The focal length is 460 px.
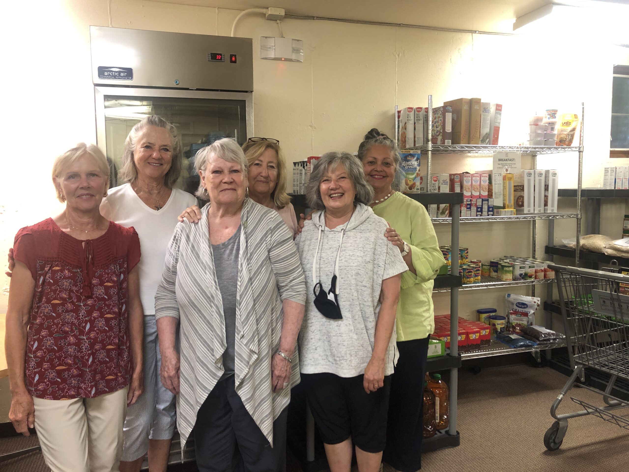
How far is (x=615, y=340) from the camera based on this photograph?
8.15 ft

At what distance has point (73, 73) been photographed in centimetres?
276

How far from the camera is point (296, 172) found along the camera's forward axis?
2875 mm

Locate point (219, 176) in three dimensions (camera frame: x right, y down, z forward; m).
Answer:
(-0.34, -0.21, 1.62)

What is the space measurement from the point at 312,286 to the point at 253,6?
2.10m

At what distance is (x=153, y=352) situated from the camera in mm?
1855

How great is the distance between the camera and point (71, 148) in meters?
1.59

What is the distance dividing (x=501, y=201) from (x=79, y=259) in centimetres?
282

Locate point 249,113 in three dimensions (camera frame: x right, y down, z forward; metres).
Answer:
(-0.38, -0.71, 2.65)

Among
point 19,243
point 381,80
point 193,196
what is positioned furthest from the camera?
point 381,80

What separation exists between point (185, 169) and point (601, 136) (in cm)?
343

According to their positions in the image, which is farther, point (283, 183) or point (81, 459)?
point (283, 183)

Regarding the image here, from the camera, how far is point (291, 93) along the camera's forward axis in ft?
10.4

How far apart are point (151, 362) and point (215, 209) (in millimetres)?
695

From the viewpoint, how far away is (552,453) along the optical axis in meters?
2.51

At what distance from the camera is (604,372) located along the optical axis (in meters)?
3.44

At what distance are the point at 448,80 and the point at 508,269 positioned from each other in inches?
59.4

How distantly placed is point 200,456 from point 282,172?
123 cm

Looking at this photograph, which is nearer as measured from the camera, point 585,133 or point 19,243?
point 19,243

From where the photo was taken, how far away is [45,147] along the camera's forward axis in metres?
2.76

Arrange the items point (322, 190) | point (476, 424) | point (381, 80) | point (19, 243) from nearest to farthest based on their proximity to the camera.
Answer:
point (19, 243), point (322, 190), point (476, 424), point (381, 80)

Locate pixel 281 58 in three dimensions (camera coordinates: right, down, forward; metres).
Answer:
(-0.22, -1.19, 3.07)
